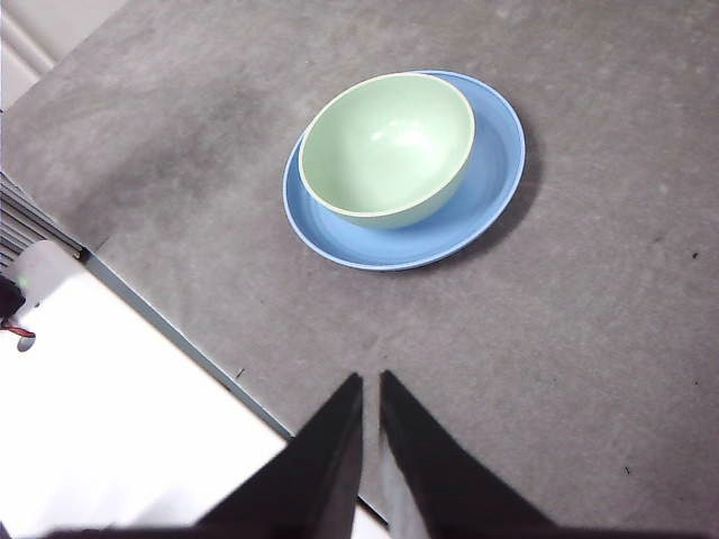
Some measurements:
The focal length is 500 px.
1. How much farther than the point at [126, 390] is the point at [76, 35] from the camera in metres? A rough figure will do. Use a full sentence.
The offset in depth of the point at [76, 35] relative to the point at [126, 390] is 0.81 meters.
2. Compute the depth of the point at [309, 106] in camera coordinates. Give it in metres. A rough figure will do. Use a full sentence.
Relative to the camera, the point at [309, 106] sits at a depth of 0.50 meters.
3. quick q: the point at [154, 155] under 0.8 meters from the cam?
yes
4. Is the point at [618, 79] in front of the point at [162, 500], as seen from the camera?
no
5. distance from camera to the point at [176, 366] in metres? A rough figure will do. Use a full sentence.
Along the camera's viewing axis, the point at [176, 366] is 0.40 meters out.
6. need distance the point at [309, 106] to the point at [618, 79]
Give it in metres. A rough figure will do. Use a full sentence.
Measured point to point, the point at [309, 106] and the point at [618, 79] are 0.28 meters apart.
